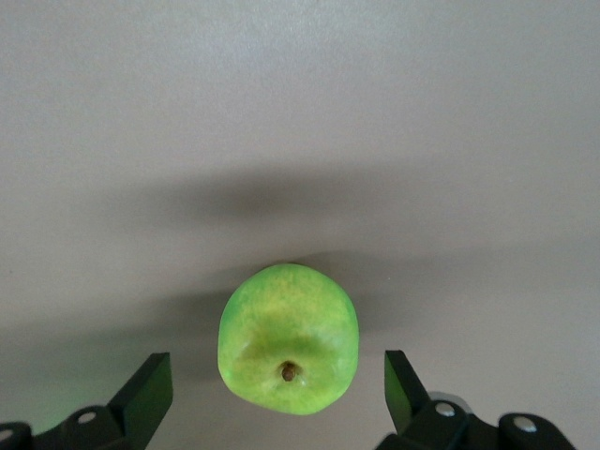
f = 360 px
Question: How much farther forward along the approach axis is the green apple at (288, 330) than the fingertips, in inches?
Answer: 0.5

